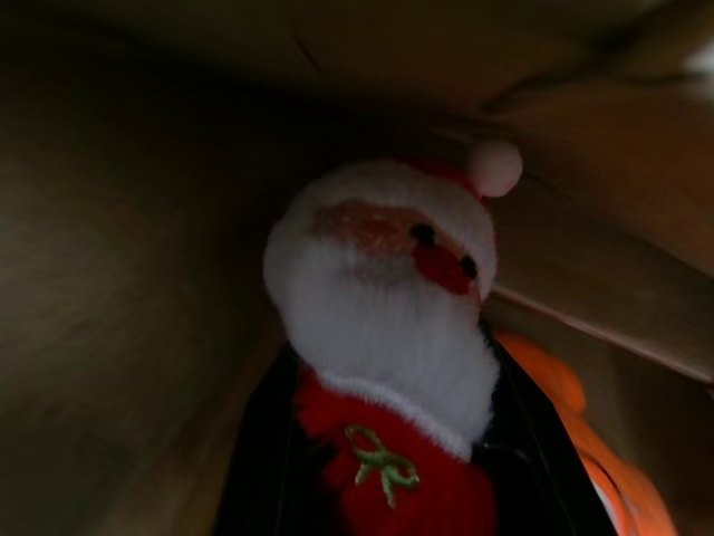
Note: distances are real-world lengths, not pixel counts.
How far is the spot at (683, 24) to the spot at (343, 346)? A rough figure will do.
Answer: I'd say 7 centimetres.
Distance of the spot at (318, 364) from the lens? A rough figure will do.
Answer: The spot at (318, 364) sits about 7 centimetres away.
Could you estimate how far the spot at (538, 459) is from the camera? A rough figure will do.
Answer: It's about 6 centimetres away.
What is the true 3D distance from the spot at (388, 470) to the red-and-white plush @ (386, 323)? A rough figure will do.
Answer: Roughly 2 centimetres.
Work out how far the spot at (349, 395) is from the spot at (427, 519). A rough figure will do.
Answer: Approximately 2 centimetres.
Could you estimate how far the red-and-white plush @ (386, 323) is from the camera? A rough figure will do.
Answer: I'd estimate 6 centimetres.
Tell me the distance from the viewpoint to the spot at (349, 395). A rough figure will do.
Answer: Maybe 6 centimetres.
